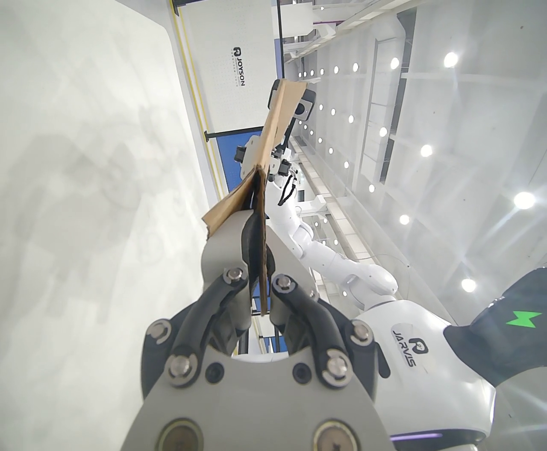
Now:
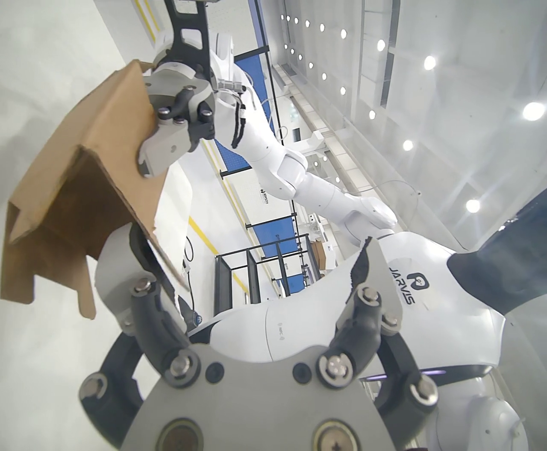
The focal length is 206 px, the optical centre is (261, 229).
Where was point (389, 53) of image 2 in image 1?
[390, 139]
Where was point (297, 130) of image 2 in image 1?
[302, 191]
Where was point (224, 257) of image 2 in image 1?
hidden
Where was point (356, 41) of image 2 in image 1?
[361, 126]
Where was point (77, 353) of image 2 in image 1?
[119, 368]
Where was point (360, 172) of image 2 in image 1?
[358, 238]
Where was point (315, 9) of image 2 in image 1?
[328, 96]
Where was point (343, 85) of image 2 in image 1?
[347, 160]
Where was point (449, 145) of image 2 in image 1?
[443, 224]
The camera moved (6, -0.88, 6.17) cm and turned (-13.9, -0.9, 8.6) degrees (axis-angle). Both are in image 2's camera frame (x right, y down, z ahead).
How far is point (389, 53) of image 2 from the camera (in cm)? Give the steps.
Same point in image 1: (390, 139)
Lens distortion: too large to triangulate
Estimated depth: about 346.7 cm
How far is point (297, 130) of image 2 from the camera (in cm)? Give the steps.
Same point in image 1: (302, 191)
Lens distortion: small
Corrected for the turn = (302, 191) rotated by (13.9, 0.9, -8.6) degrees = (298, 129)
Disparity in x = 298 - 297 = 1 px, too small to triangulate
Estimated depth: about 584.3 cm
